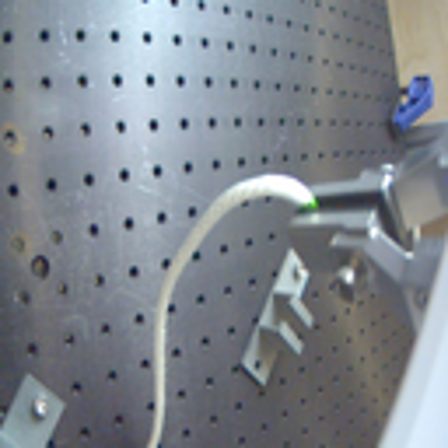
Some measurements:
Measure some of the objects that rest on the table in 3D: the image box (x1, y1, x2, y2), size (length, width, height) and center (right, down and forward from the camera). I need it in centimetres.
1. metal bracket: [242, 248, 315, 385]; [8.8, 3.6, 2.8]; [5.3, 6.1, 30.1] cm

